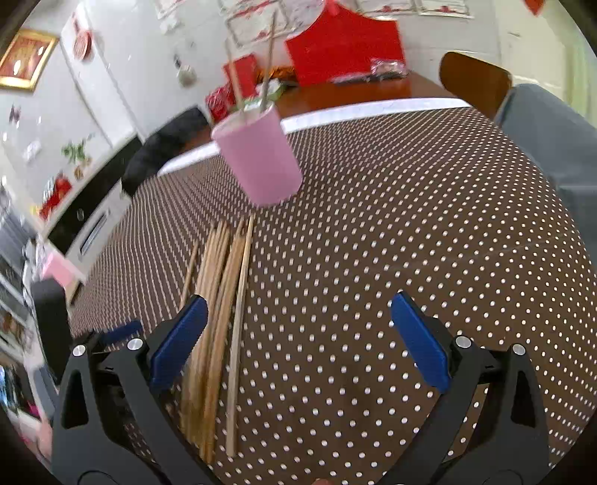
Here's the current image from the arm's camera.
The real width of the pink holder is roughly 3.0 inches.
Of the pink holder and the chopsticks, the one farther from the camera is the pink holder.
